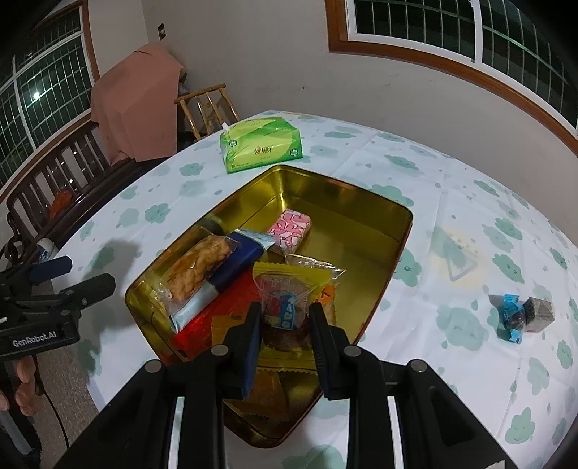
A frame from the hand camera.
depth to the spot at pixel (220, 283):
19 centimeters
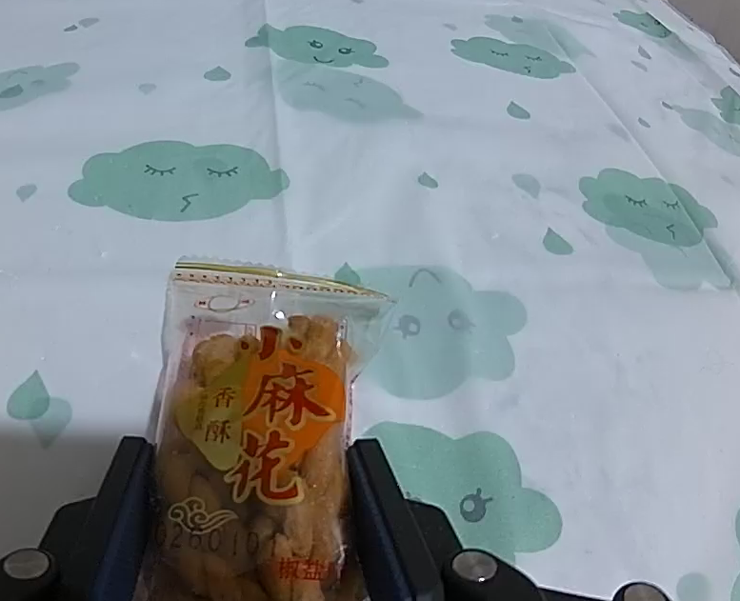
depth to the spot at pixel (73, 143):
19 centimeters
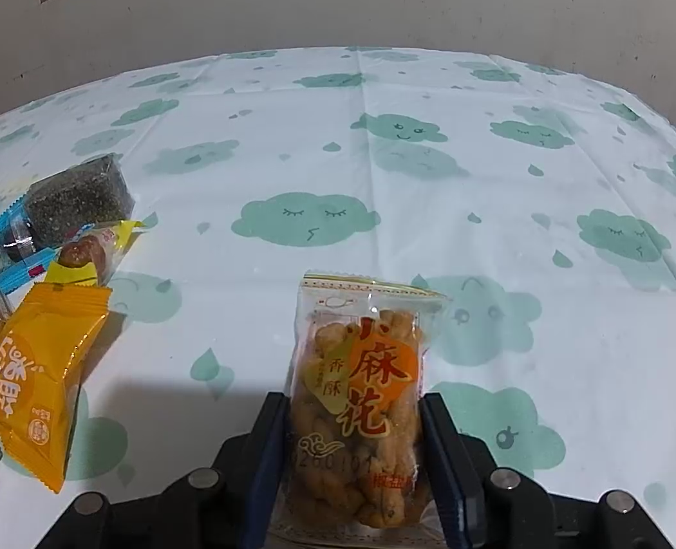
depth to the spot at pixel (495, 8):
87 centimeters
